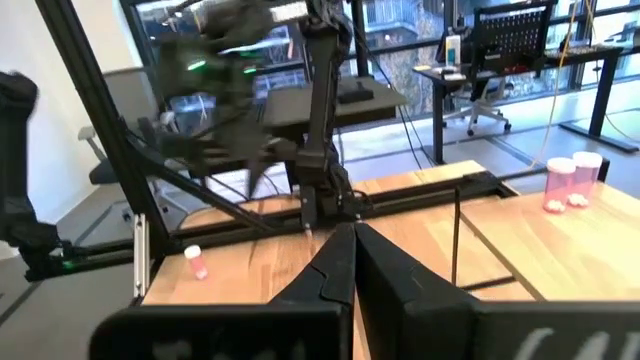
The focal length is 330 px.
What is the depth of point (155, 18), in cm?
309.0
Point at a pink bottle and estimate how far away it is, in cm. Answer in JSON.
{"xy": [561, 166], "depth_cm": 36.2}
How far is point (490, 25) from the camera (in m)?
1.964
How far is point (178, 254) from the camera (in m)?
0.669
